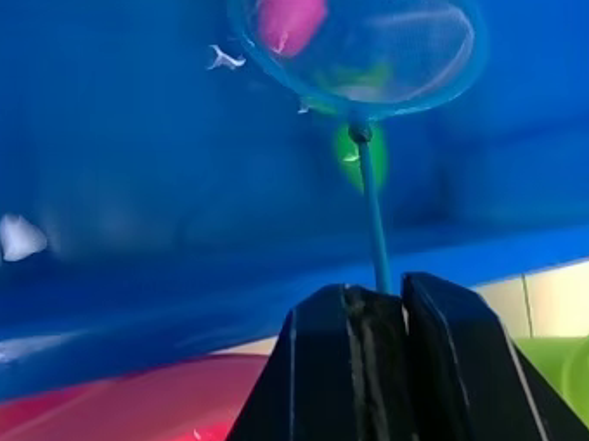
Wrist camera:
[request] Work out whether pixel (536, 412) or pixel (267, 40) is the more distant one.
[reply] pixel (267, 40)
[request] Find the distance between pixel (477, 426) and the camera. Use cm.
[reply] 6.0 cm
[request] Pixel (390, 68) — depth? Use cm.
[reply] 18.2 cm
[request] Estimate how far pixel (477, 426) lies from pixel (390, 68) in the physical scene. Use cm.
[reply] 13.6 cm
[request] Pick the nearer of pixel (139, 332) and pixel (421, 76).
[reply] pixel (139, 332)
[request] For the log: distance between pixel (536, 412) and pixel (139, 332)? Use cm.
[reply] 7.0 cm
[request] Give me the depth of pixel (447, 23). Use cm.
[reply] 19.0 cm
[request] Find the distance between pixel (447, 23) and pixel (421, 76). Use cm.
[reply] 2.1 cm
